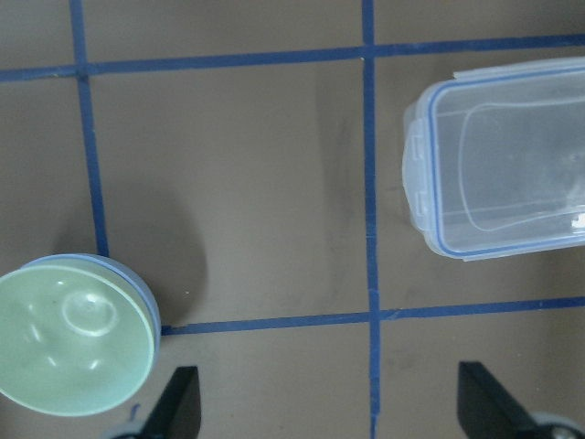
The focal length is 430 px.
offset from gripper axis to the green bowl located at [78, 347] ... 216 mm left and 88 mm down
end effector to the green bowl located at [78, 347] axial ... 230 mm
